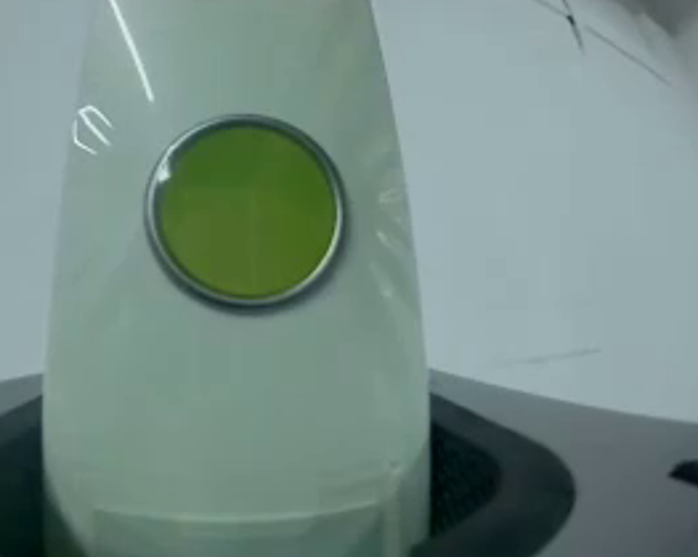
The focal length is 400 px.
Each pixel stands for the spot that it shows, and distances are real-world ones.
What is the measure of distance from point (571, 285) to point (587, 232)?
16.7 centimetres

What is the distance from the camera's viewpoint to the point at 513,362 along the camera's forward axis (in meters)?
0.83

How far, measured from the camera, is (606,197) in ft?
3.57

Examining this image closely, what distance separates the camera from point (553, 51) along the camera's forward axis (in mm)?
1102

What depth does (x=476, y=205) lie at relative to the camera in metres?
0.83

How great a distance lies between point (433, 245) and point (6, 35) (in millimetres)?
847

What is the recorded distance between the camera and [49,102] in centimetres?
44.7

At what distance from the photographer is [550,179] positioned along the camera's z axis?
970 mm

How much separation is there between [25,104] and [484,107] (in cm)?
94.1

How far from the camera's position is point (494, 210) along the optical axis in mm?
856

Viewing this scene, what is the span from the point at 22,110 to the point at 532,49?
127.8cm

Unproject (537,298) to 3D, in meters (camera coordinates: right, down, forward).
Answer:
(0.404, 0.053, 0.889)

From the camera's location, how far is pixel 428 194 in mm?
775

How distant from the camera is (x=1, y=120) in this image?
410 mm

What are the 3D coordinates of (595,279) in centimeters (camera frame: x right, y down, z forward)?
(61.8, 2.6, 100.5)

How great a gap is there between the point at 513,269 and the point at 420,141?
328mm

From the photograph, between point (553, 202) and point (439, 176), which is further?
point (553, 202)

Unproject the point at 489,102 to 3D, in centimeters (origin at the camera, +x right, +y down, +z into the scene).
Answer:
(35.1, -39.7, 90.4)

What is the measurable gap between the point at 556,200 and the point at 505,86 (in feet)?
1.00
